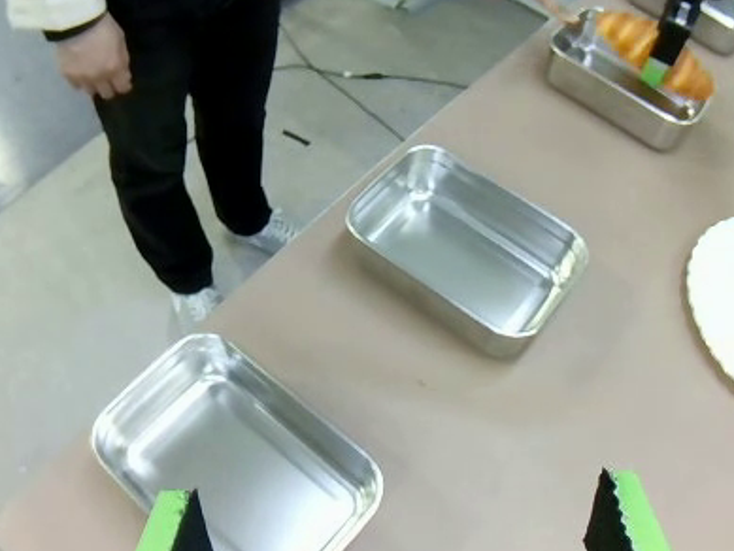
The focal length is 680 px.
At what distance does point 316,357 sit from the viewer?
541mm

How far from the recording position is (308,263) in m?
0.59

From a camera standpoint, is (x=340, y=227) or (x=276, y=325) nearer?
(x=276, y=325)

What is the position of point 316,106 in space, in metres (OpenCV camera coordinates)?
(-0.147, -0.495, 1.961)

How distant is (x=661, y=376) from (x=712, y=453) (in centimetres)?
8.1

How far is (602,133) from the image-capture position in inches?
27.92

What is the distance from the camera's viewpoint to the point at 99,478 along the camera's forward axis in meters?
0.47

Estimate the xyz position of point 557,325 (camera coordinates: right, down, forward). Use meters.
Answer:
(0.164, 0.042, 0.573)

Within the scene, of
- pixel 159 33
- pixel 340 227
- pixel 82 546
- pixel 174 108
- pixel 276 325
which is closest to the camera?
pixel 82 546

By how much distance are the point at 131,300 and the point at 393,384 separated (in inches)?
48.04

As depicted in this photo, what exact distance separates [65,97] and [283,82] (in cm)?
69.7

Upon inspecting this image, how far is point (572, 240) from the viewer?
560 millimetres

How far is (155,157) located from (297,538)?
32.49 inches

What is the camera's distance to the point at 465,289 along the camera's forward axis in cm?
58.1

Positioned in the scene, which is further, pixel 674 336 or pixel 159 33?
pixel 159 33

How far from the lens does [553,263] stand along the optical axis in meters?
0.58

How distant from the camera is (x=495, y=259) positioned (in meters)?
0.60

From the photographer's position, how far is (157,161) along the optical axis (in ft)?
3.70

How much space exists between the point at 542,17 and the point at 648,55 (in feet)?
6.02

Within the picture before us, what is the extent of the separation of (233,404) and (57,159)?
1.60 m

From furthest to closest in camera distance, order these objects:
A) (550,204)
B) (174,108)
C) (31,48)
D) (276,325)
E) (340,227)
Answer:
(31,48) > (174,108) > (550,204) > (340,227) > (276,325)

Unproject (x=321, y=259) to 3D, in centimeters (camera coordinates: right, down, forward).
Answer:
(-3.9, -1.4, 58.9)

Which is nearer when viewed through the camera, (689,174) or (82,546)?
(82,546)
